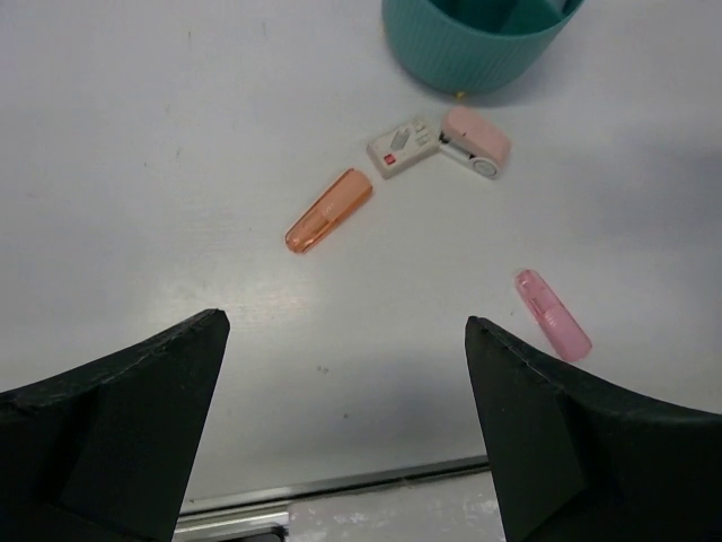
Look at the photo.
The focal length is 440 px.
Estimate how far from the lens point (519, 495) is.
approx. 9.9 centimetres
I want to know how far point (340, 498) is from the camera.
approx. 33.0 centimetres
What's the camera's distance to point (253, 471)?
approx. 33.3 centimetres
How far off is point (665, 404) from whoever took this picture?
approx. 7.6 centimetres
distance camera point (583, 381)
approx. 8.9 centimetres
